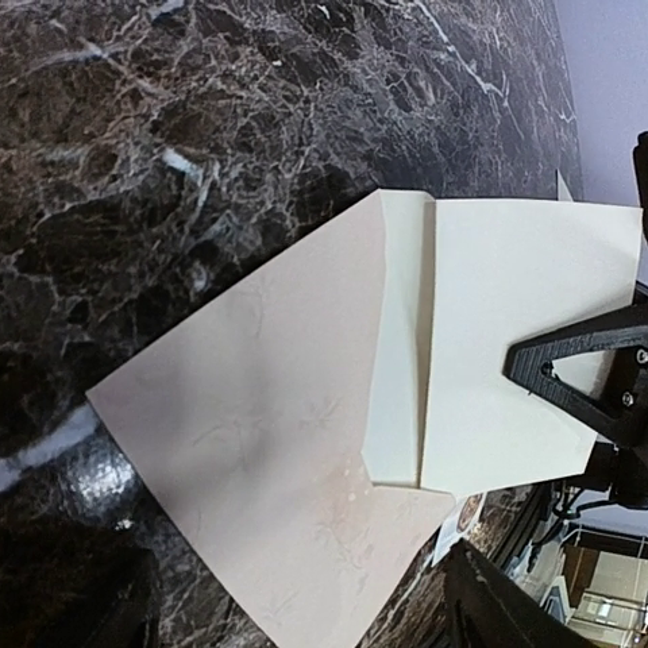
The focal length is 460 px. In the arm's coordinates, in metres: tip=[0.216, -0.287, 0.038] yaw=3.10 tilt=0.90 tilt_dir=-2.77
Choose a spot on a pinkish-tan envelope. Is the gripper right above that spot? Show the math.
Pinkish-tan envelope: pixel (238, 417)
Where the gripper would land: (225, 531)
Error right in the picture ~ 0.007 m
Error up in the picture ~ 0.029 m
Picture right, in the arm's axes = (cos(yaw), sin(yaw)) = (cos(3.10), sin(3.10)) = (-0.999, 0.042)
Picture up, in the arm's axes = (-sin(yaw), cos(yaw)) = (-0.042, -0.999)
Move = error right * picture right + error up * picture up = 0.007 * (-0.999, 0.042) + 0.029 * (-0.042, -0.999) = (-0.008, -0.029) m
Target = tip + move = (0.216, -0.287) + (-0.008, -0.029) = (0.208, -0.316) m
Length of the move = sqrt((-0.008)**2 + (-0.029)**2) = 0.030 m
Lined up (within 0.02 m)? 0.030 >= 0.02, so no
